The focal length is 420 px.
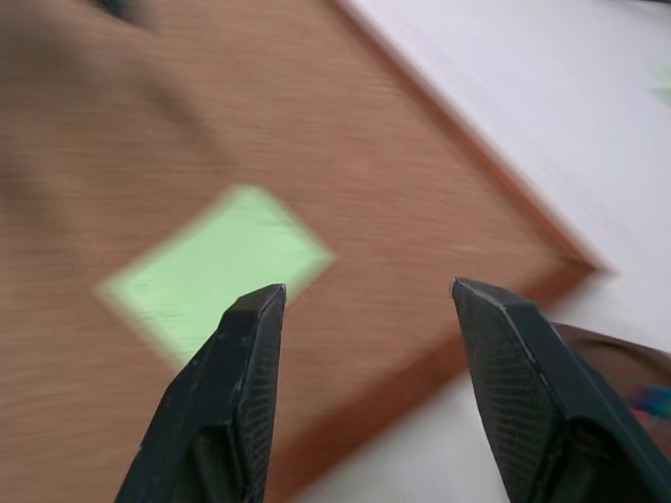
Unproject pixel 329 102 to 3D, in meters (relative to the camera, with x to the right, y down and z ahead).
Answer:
(0.000, -0.087, 0.238)

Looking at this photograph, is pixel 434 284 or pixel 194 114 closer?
pixel 434 284

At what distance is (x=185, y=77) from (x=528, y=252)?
20.8 centimetres

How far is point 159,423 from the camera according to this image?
6.1 cm

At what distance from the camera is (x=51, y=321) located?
0.15 meters

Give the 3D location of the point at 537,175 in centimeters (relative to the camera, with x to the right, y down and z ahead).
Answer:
(12.6, -4.7, 24.8)

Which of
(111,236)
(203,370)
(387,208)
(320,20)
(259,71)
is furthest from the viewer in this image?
(320,20)

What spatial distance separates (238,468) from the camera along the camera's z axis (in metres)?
0.06

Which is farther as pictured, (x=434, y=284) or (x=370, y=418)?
(x=434, y=284)

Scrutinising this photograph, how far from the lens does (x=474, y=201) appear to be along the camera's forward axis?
8.53 inches

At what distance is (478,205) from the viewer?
21.5 cm

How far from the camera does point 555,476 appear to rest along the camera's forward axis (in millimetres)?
63

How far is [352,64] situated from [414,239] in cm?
13.0

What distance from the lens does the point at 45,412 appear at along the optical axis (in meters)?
0.14

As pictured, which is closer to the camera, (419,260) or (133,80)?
(419,260)

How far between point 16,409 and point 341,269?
12.9 centimetres

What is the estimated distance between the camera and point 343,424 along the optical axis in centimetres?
14.9

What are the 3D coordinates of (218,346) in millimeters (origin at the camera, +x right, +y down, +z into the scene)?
(-20, 17, 72)

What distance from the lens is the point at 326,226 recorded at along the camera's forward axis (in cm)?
19.4

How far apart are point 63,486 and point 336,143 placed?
0.18 meters

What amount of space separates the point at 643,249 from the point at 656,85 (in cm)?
18.8

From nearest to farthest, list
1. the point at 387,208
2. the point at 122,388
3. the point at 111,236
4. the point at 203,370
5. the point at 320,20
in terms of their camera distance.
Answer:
1. the point at 203,370
2. the point at 122,388
3. the point at 111,236
4. the point at 387,208
5. the point at 320,20

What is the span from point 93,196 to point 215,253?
6.1 cm
